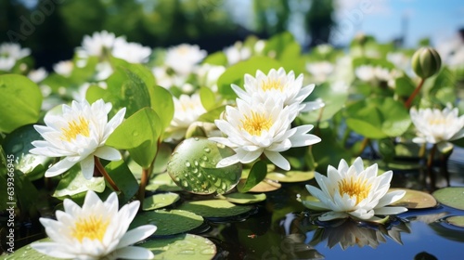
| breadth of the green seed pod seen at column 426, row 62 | 0.041m |
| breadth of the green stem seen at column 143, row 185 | 0.006m |
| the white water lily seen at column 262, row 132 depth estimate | 0.628m |
